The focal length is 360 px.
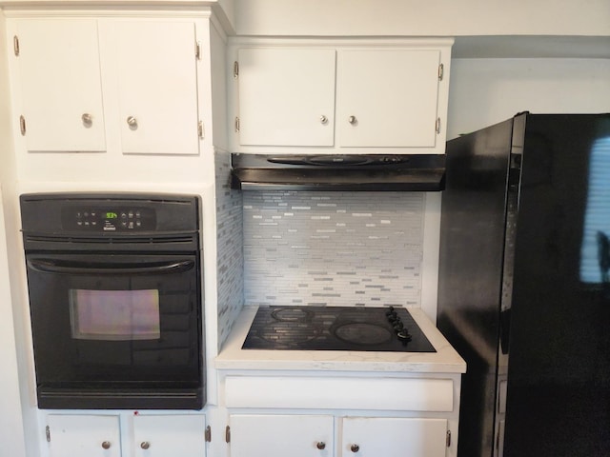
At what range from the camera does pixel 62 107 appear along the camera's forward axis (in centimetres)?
129

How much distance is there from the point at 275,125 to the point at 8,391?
1443mm

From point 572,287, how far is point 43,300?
1.79 m

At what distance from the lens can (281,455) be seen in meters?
1.38

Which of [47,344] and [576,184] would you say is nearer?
[576,184]

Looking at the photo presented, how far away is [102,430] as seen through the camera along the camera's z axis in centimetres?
139

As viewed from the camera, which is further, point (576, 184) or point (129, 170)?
point (129, 170)

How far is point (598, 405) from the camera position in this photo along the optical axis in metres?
1.11

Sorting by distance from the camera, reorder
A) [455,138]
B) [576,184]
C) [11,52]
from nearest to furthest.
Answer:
[576,184] → [11,52] → [455,138]

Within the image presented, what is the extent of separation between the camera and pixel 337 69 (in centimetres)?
152

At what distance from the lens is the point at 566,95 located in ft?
5.81

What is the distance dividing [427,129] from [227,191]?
0.91 metres

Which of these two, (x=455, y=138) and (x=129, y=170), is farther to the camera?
(x=455, y=138)

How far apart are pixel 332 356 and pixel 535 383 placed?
663 millimetres

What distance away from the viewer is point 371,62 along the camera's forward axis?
152cm

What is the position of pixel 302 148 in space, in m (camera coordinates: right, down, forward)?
(-0.01, -0.35, 1.57)

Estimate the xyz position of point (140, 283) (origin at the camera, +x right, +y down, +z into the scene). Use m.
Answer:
(-0.60, 0.20, 1.32)

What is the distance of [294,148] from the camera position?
157cm

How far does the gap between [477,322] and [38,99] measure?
1.79m

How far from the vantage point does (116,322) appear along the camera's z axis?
4.42ft

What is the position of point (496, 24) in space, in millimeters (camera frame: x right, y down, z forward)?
(782, -836, 1465)

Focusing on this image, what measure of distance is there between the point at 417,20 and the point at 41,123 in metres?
1.51

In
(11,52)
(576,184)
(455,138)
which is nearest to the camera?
(576,184)
